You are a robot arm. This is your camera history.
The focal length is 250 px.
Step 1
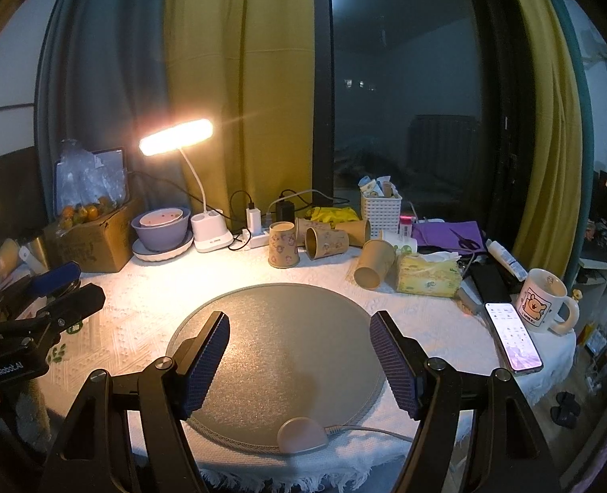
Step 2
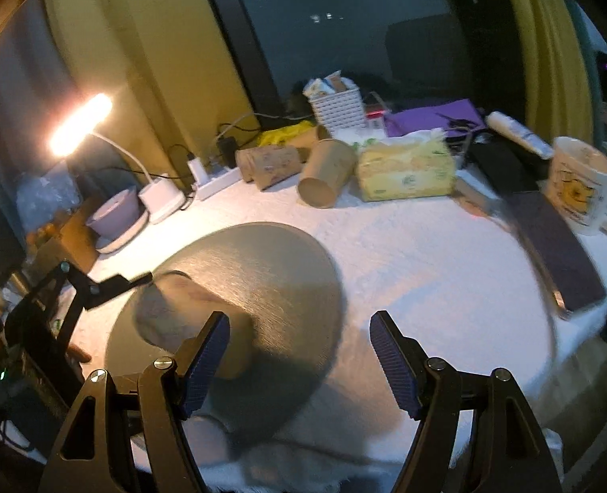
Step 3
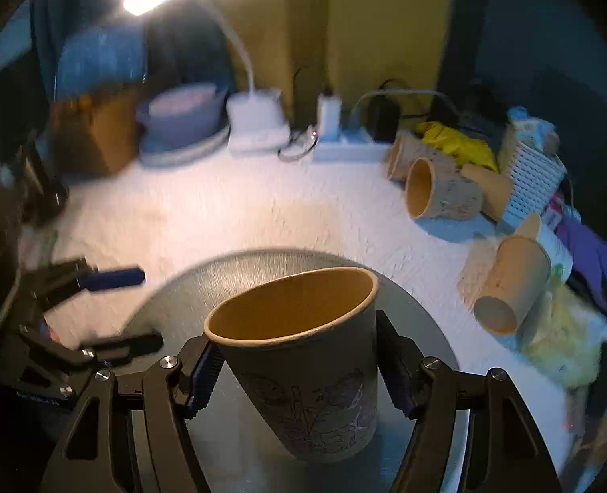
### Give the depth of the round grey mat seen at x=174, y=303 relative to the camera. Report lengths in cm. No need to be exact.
20 centimeters

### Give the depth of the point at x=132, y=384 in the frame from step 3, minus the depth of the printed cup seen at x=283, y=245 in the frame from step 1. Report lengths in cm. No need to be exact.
-45 centimeters

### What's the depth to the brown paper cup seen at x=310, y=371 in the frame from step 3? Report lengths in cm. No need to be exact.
7 centimeters

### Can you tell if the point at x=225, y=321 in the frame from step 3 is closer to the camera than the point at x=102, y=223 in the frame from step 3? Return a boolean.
true

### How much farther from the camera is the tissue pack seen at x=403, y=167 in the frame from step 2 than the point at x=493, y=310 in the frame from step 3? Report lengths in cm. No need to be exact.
9 centimeters

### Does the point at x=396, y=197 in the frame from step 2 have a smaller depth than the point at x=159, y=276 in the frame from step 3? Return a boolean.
false

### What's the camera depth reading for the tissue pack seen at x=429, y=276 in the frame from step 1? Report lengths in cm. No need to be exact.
39 centimeters

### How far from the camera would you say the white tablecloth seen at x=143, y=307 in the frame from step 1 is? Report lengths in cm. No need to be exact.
38 centimeters

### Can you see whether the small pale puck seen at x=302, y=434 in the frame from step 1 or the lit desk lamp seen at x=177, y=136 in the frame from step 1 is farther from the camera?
the lit desk lamp

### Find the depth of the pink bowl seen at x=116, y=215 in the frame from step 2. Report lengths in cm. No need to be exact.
43 centimeters

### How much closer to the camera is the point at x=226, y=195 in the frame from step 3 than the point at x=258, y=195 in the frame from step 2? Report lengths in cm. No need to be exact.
12 centimeters

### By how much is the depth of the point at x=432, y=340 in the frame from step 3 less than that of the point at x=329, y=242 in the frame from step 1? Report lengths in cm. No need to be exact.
35 centimeters

